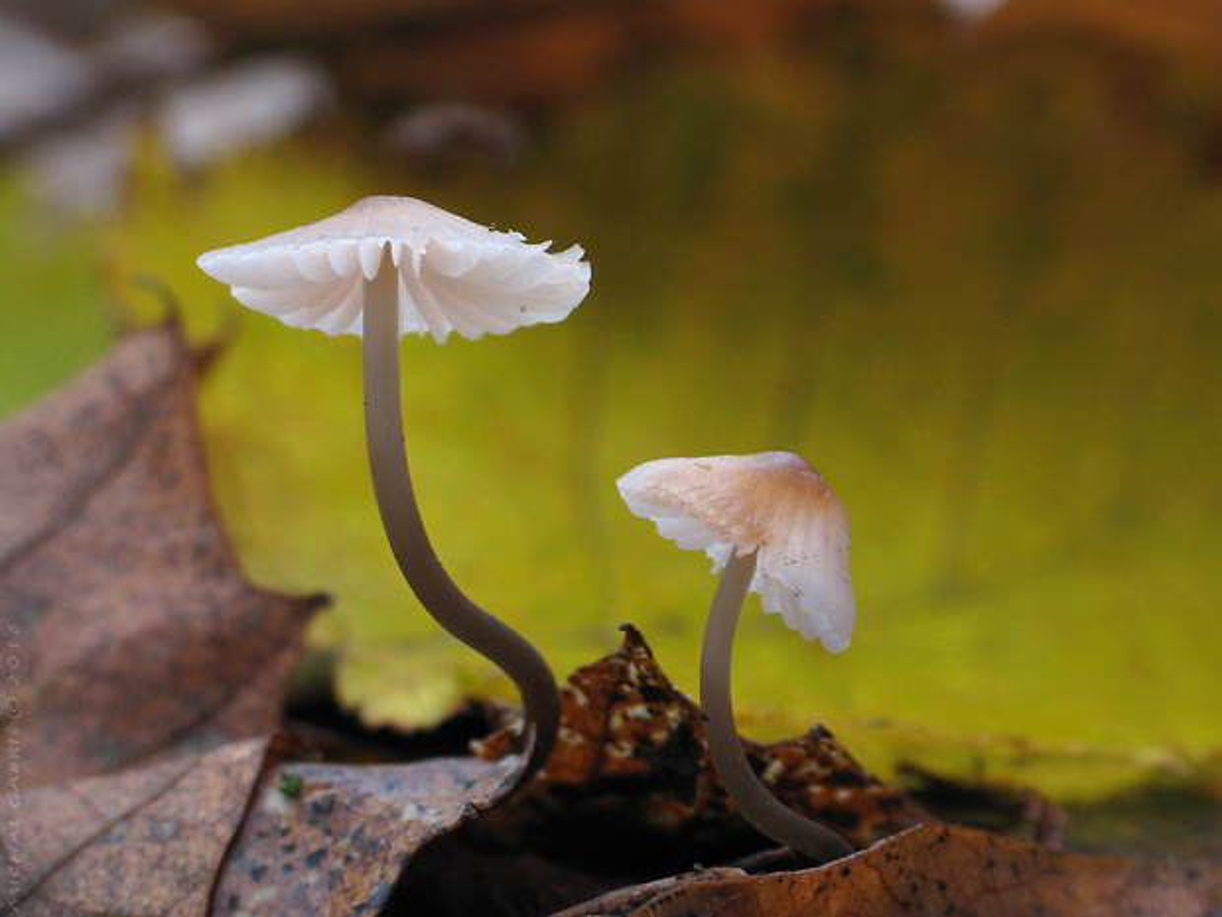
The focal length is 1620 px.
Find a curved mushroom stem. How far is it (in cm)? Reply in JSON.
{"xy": [418, 539], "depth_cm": 10.9}
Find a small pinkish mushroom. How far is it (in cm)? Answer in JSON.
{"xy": [397, 300], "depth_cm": 11.2}
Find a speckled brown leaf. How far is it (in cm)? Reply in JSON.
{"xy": [675, 772], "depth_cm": 11.1}
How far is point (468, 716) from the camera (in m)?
0.124
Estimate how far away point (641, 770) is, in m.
0.112
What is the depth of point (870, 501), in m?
0.146
